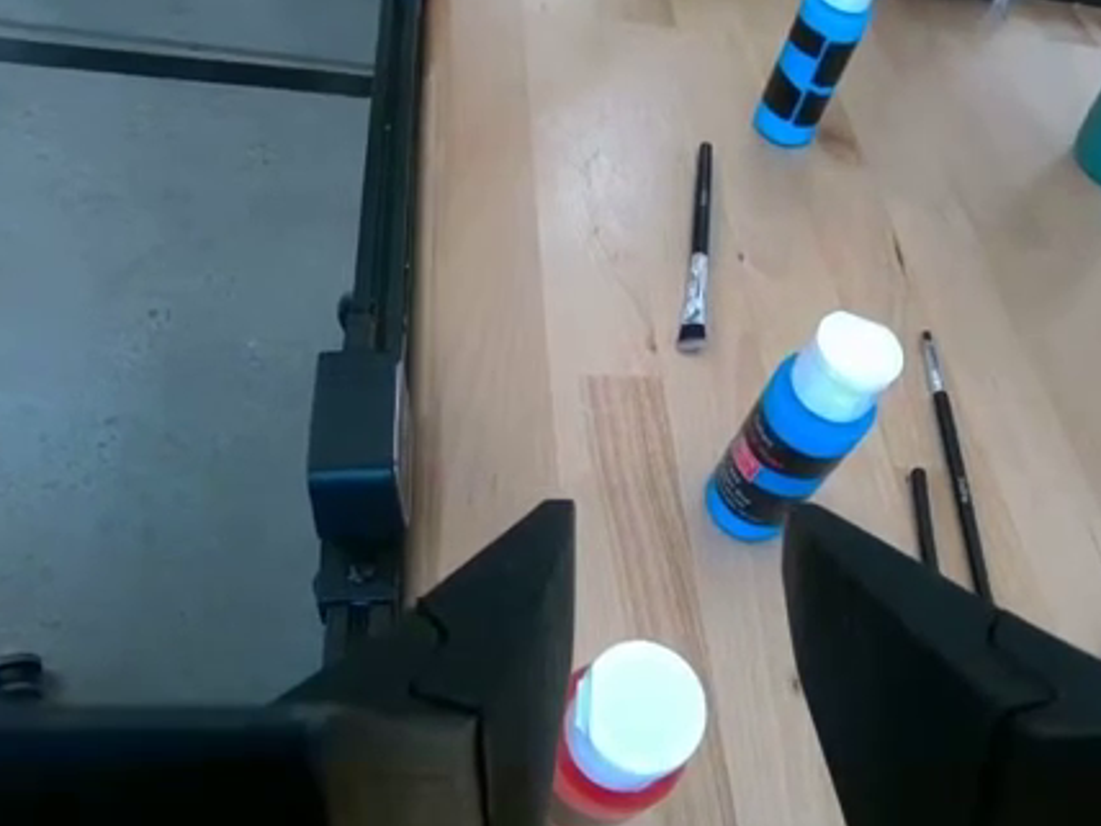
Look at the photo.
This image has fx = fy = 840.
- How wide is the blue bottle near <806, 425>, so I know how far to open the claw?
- approximately 31 millimeters
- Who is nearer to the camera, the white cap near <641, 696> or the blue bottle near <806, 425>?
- the white cap
